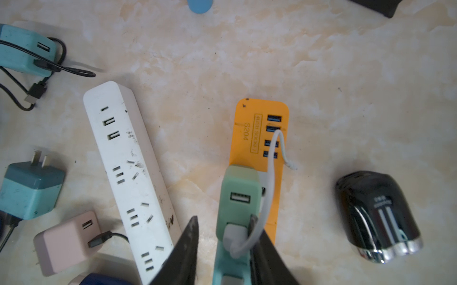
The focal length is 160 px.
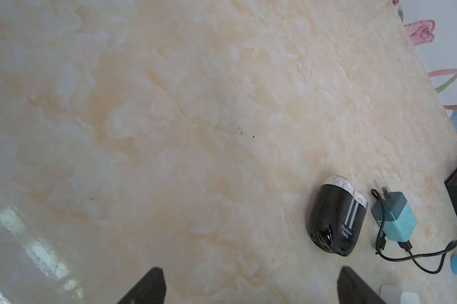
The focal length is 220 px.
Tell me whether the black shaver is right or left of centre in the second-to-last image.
Right
